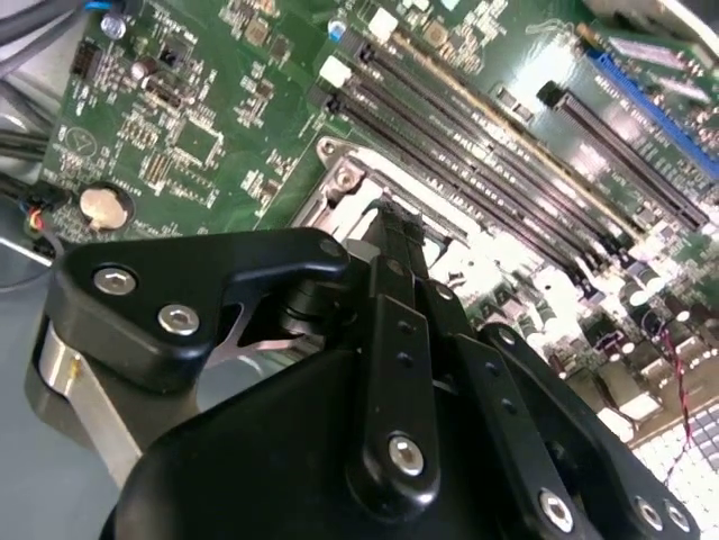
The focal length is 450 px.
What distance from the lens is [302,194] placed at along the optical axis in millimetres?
193

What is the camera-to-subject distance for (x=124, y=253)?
79mm

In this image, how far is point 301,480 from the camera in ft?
0.198

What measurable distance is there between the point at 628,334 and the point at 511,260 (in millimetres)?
82

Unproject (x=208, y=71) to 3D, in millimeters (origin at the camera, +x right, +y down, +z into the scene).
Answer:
(-56, -74, 167)

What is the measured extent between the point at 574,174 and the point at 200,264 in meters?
0.160

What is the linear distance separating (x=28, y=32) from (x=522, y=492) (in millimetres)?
162

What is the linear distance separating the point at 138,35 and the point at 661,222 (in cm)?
22.5

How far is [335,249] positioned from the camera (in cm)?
11.5

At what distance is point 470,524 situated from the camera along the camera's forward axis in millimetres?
64

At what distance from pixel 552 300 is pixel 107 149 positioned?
215mm

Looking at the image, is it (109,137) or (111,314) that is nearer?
(111,314)

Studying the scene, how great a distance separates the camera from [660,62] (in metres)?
0.116

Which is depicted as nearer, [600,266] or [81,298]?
[81,298]

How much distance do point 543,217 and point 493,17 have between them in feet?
0.275

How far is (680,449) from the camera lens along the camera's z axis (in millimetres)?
210

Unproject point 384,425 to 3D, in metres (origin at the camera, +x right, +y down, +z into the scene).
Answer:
(0.004, 0.023, 0.066)

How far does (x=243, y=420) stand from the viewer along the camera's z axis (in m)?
0.065

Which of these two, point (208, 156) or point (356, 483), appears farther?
point (208, 156)

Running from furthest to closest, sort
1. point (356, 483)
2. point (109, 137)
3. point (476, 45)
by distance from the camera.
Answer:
point (109, 137) > point (476, 45) > point (356, 483)

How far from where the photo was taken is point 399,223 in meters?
0.153

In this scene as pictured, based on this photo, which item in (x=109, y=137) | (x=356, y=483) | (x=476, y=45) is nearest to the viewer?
(x=356, y=483)

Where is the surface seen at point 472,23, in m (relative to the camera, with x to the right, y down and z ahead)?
(0.040, -0.086, 0.156)
